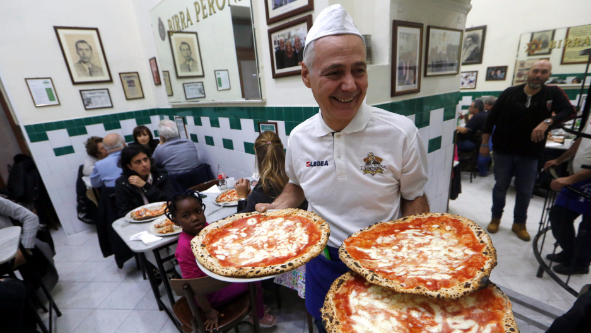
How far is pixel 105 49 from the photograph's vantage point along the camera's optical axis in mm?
3994

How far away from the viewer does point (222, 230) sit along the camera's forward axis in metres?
1.31

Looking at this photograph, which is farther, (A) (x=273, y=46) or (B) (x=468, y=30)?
(B) (x=468, y=30)

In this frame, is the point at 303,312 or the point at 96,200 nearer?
the point at 303,312

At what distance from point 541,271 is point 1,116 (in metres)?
7.06

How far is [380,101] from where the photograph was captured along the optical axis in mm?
1854

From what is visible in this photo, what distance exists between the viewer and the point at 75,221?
4086 mm

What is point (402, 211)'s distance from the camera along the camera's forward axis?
1268 mm

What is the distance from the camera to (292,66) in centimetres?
207

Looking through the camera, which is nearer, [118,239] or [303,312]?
[303,312]

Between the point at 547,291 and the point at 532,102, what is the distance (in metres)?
1.80

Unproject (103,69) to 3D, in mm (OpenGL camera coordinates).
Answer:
(-2961, 1500, -3992)

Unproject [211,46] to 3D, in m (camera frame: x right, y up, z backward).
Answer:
(-0.98, 1.40, -3.02)

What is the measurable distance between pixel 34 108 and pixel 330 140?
4.47m

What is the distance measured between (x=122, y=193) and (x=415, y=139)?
2.62 meters

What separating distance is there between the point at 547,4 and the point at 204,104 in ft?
19.6

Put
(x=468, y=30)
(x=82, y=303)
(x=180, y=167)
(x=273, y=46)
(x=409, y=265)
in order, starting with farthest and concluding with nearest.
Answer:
(x=468, y=30), (x=180, y=167), (x=82, y=303), (x=273, y=46), (x=409, y=265)

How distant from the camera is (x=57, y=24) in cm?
357

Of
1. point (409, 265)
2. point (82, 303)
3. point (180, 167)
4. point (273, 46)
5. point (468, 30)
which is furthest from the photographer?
point (468, 30)

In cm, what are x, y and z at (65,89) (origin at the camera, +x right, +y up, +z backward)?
(-331, 110, -373)

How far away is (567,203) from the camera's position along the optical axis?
6.87 feet

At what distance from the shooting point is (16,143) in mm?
4074

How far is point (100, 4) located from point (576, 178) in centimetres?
590
